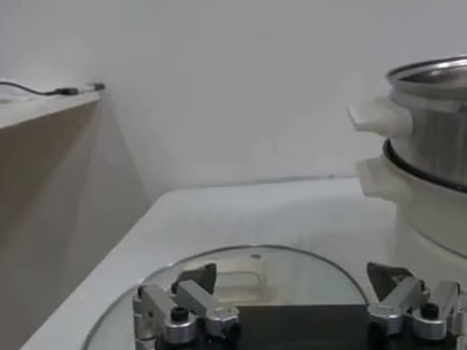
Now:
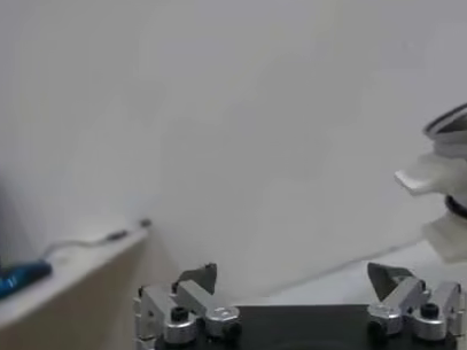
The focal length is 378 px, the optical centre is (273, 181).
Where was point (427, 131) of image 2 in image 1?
[389, 75]
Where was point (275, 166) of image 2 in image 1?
[245, 67]
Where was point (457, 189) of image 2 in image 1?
[394, 135]
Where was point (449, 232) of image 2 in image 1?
[376, 171]
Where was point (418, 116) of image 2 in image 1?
[395, 58]
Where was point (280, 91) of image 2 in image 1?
out of view
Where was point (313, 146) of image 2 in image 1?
[287, 57]
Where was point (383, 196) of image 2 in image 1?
[338, 126]
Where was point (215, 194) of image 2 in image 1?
[177, 77]
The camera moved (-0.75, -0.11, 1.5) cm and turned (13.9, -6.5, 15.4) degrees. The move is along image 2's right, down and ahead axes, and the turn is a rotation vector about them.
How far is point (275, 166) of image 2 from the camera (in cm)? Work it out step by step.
Match in image 1: (245, 67)
Lens distortion: small
Corrected for the turn = (245, 67) rotated by (-13.9, 6.5, -15.4) degrees = (272, 167)
Parallax in x = 272 - 275 = -3 px, too small to triangulate
Estimated depth ≈ 67.4 cm
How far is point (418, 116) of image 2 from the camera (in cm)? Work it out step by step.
Match in image 1: (395, 58)
Lens distortion: small
Corrected for the turn = (395, 58) rotated by (-13.9, 6.5, -15.4) degrees = (410, 117)
Parallax in x = 410 - 418 = -8 px, too small to triangulate
Estimated depth ≈ 63.0 cm
